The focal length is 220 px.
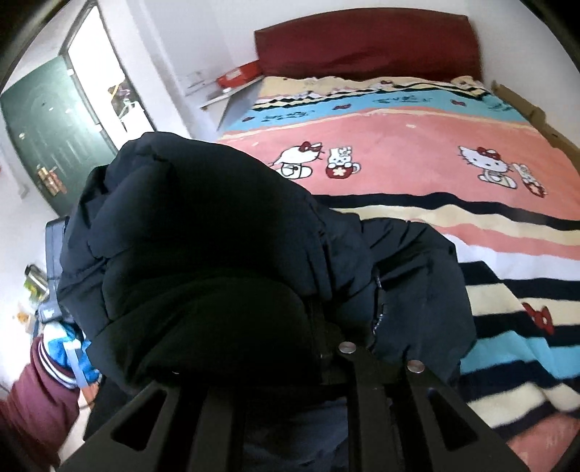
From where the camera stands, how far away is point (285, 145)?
0.674m

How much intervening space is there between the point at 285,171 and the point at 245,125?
64.1 cm

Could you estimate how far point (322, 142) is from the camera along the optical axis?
628mm

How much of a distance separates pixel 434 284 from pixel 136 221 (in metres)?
0.227

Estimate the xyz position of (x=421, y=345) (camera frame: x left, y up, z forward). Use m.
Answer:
(-0.104, -0.081, 0.149)

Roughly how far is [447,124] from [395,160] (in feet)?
1.188

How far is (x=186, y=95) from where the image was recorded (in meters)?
1.002

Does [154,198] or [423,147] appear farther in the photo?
[423,147]

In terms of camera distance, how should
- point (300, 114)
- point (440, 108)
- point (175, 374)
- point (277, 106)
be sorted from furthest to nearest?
1. point (277, 106)
2. point (300, 114)
3. point (440, 108)
4. point (175, 374)

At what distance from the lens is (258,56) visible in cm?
111.4

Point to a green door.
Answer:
(47, 145)

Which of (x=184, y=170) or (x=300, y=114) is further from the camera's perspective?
(x=300, y=114)

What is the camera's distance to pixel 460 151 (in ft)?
1.482

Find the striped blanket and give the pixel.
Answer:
(508, 254)

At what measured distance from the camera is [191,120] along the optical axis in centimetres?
111.4

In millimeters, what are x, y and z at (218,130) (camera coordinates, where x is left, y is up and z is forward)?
(522, 795, 1323)

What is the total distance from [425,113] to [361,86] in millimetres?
533

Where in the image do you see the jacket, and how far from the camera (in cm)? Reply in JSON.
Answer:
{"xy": [417, 283], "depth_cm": 17.4}

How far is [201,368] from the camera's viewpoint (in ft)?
0.210

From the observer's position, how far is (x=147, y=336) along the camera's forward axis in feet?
0.219
